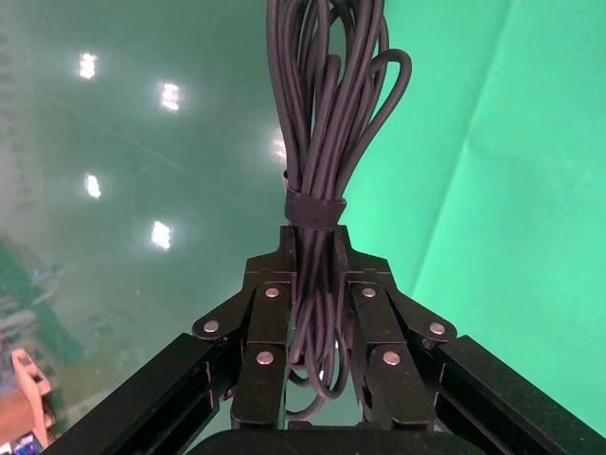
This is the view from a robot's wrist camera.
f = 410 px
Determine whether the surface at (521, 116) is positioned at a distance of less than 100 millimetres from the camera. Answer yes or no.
no

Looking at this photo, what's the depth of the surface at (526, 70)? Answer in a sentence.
The surface at (526, 70) sits about 313 millimetres away.

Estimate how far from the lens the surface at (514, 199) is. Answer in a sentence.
The surface at (514, 199) sits about 340 millimetres away.

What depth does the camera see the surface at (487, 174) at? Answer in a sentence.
It's 346 millimetres away.

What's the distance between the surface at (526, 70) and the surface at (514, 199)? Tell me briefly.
About 99 millimetres apart.

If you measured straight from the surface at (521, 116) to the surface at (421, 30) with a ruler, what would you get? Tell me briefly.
Close to 107 millimetres.

